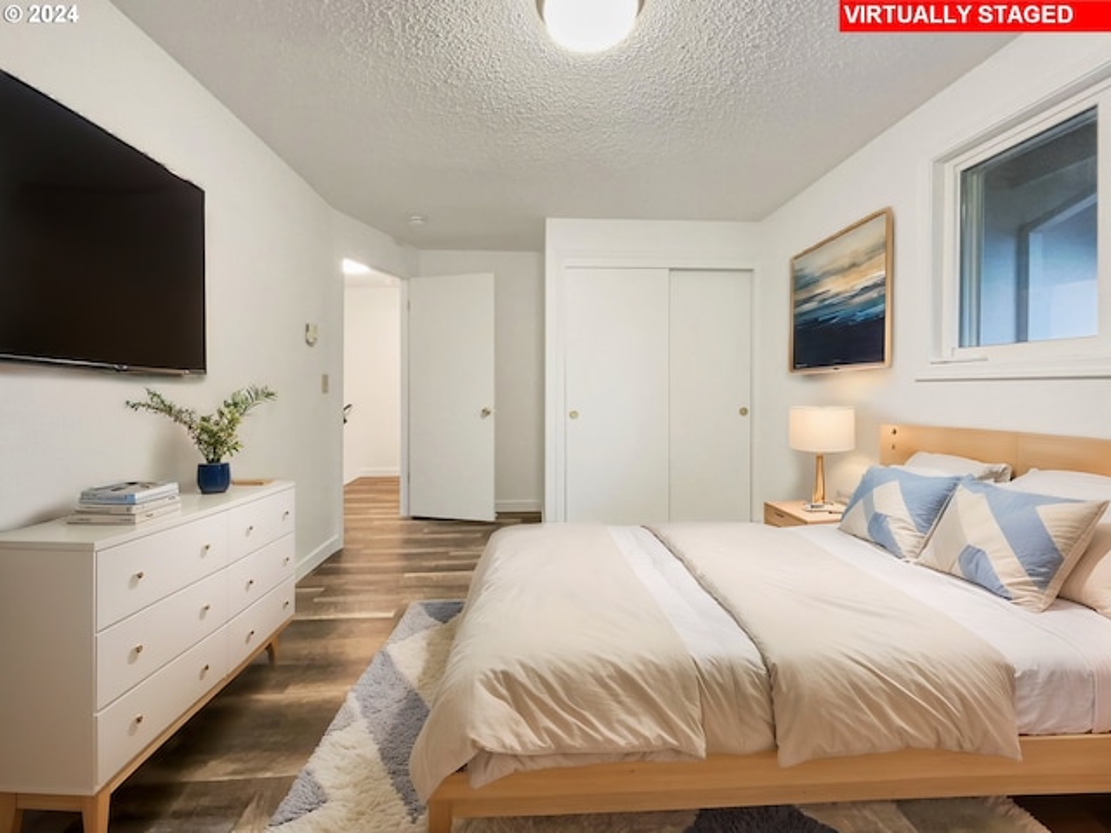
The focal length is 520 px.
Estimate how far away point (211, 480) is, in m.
1.94
